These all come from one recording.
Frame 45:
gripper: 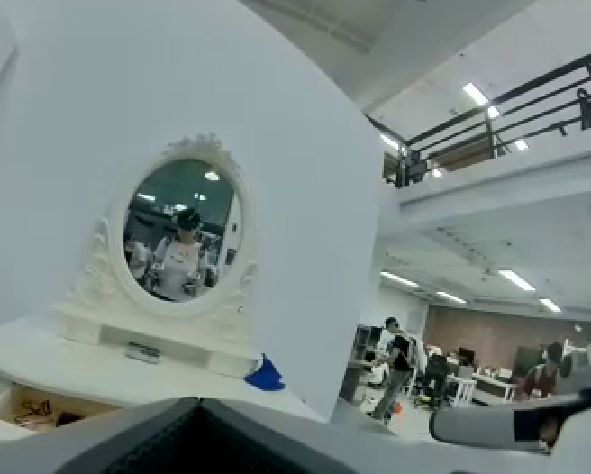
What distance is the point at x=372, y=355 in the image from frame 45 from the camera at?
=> around 4.676 meters
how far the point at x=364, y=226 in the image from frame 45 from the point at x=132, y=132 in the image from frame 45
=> around 1.140 meters
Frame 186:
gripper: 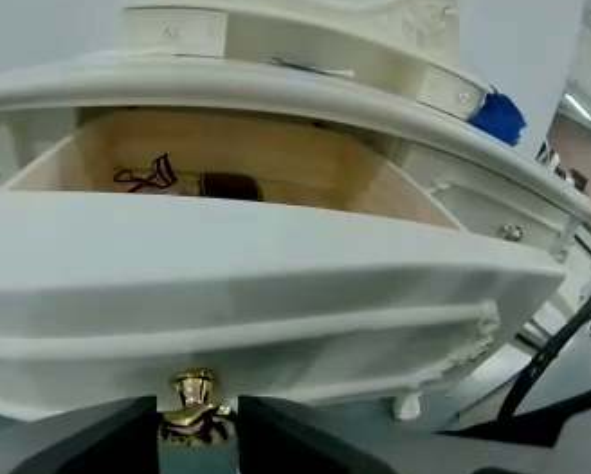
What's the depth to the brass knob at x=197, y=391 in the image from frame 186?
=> around 0.084 meters
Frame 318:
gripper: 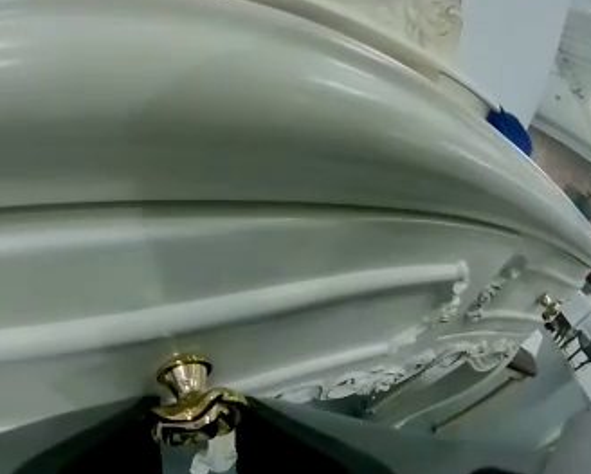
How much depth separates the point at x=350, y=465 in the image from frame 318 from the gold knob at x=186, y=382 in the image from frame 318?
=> around 0.029 meters
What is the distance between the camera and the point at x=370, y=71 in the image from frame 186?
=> around 0.562 meters
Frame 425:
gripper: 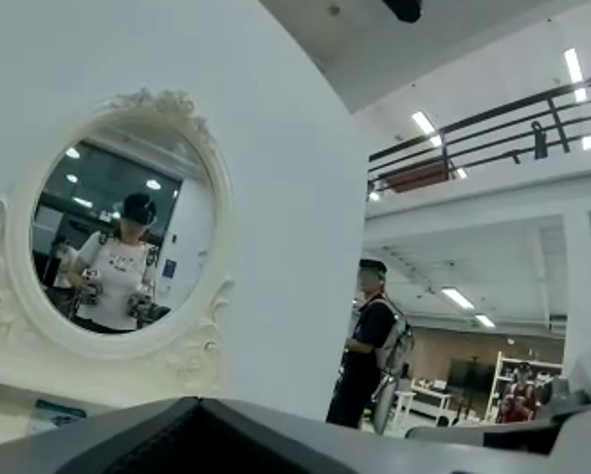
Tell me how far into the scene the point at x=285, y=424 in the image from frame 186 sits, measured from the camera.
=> around 0.068 meters
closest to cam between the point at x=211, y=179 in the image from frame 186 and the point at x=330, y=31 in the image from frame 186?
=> the point at x=211, y=179 in the image from frame 186
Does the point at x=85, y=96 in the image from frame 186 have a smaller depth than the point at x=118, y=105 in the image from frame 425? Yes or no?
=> yes
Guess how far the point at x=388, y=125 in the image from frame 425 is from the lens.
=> around 5.717 meters
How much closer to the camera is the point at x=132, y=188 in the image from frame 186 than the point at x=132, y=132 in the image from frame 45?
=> 0.639 meters
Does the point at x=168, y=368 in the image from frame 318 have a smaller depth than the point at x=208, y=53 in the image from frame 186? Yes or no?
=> yes
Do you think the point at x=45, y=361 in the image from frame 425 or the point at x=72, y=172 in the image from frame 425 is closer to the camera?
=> the point at x=45, y=361 in the image from frame 425
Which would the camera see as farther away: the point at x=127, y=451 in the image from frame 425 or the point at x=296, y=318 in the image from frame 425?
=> the point at x=296, y=318 in the image from frame 425
